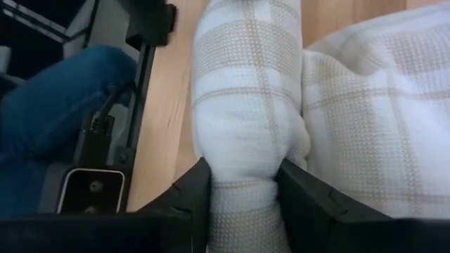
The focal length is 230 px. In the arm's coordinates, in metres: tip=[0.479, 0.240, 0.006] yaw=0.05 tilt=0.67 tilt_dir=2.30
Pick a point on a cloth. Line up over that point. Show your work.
Cloth: pixel (336, 105)
Spot straight below the gripper: (248, 166)
Gap right in the picture: about 0.039 m
Gap up in the picture: about 0.028 m
Picture right, in the arm's axes = (cos(yaw), sin(yaw)) = (cos(0.05), sin(0.05)) = (0.999, 0.050)
Picture up, in the arm's axes = (-sin(yaw), cos(yaw)) = (-0.050, 0.999)
Move = gap right * picture right + gap up * picture up = 0.039 * (0.999, 0.050) + 0.028 * (-0.050, 0.999) = (0.038, 0.030) m
Target = tip + move = (0.479, 0.240) + (0.038, 0.030) = (0.517, 0.270) m
Length of the move = sqrt(0.038^2 + 0.030^2) = 0.048 m
Lined up before the move (within 0.02 m)? 0.048 >= 0.02, so no
